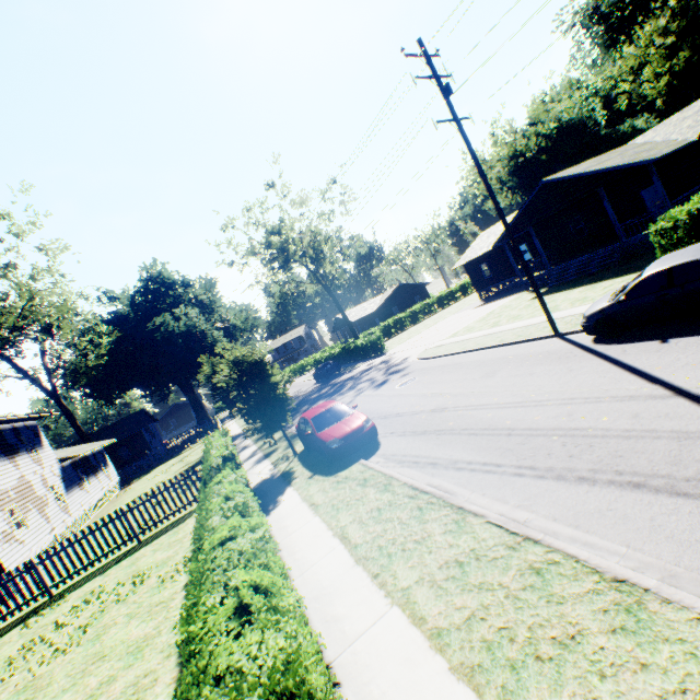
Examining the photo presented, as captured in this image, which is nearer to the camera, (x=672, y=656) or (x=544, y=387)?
(x=672, y=656)

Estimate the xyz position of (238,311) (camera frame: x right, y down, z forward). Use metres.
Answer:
(-18.73, -6.55, 59.06)

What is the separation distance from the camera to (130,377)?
156 ft

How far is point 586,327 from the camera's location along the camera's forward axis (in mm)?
11000

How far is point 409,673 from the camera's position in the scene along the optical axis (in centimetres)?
394

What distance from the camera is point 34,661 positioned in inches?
346

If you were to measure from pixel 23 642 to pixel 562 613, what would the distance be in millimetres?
14621

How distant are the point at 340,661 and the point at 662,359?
8.85 metres

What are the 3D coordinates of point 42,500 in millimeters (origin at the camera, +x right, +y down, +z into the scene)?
(-18116, 8849, 20594)

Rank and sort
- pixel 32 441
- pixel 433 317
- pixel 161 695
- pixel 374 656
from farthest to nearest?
pixel 433 317 > pixel 32 441 > pixel 161 695 > pixel 374 656

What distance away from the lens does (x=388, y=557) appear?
5.92m

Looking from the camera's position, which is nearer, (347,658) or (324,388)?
(347,658)

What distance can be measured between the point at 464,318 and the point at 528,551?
2780cm

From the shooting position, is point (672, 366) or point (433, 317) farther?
point (433, 317)

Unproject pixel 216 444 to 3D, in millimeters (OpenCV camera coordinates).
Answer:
(-6759, 4773, 17656)

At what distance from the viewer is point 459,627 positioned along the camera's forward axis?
4.15m

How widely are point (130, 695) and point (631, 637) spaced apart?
24.9 feet

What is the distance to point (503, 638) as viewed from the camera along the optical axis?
12.5 ft

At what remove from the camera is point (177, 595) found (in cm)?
842

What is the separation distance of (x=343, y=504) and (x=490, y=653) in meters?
5.07

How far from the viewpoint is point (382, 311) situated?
191 feet

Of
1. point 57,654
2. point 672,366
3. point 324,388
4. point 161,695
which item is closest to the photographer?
point 161,695

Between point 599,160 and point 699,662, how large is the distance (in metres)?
28.6
